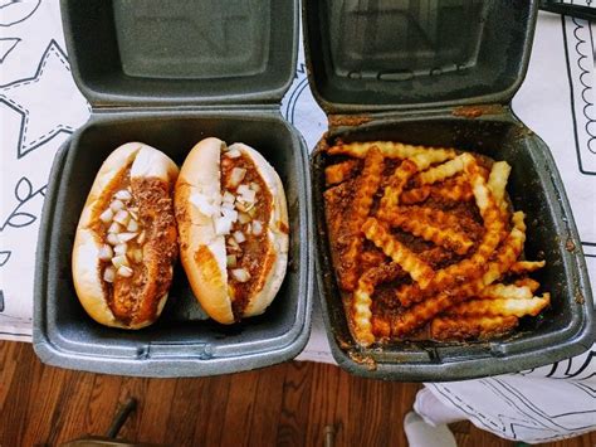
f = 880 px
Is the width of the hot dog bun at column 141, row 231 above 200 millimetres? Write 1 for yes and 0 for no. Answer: 0
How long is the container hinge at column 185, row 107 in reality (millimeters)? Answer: It's about 159 millimetres long.
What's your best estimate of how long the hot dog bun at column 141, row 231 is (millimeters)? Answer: 149 millimetres or so.
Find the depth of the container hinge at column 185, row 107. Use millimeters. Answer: It's 739 millimetres away.
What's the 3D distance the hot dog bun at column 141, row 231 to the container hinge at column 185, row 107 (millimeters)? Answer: I get 112 millimetres.
